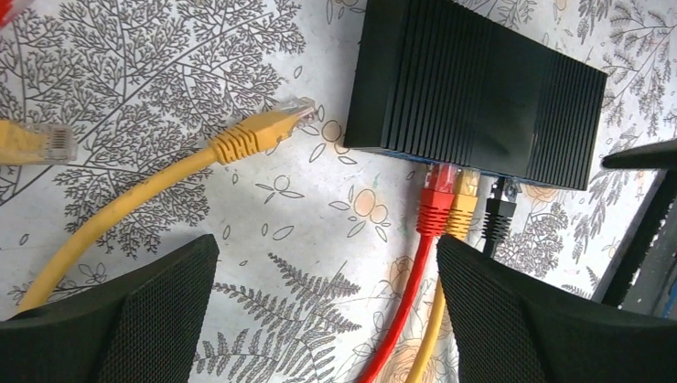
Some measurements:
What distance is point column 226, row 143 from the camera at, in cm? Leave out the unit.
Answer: 13.7
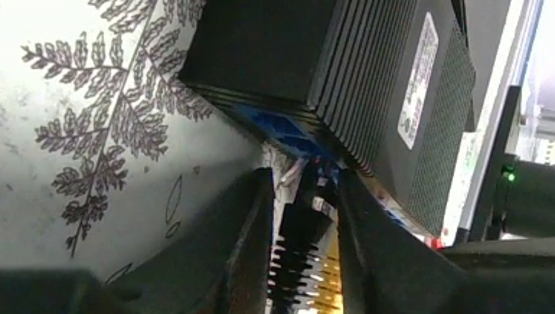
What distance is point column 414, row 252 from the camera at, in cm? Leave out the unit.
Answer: 9.2
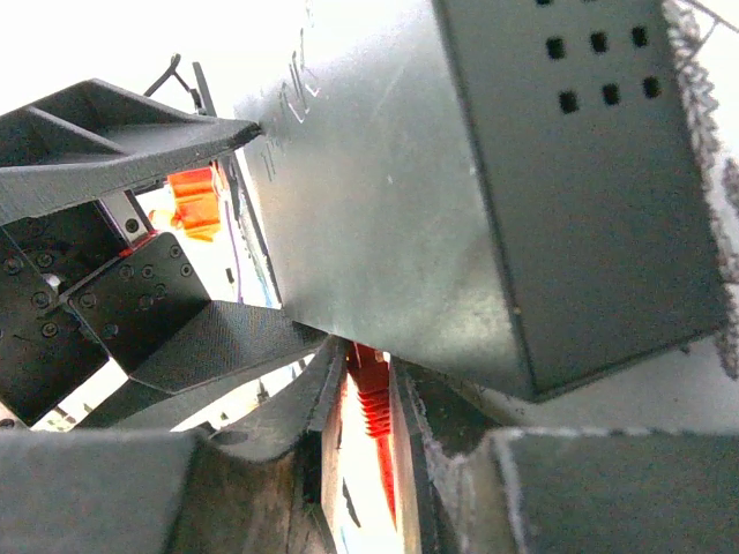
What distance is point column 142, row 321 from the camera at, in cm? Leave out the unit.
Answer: 20.6
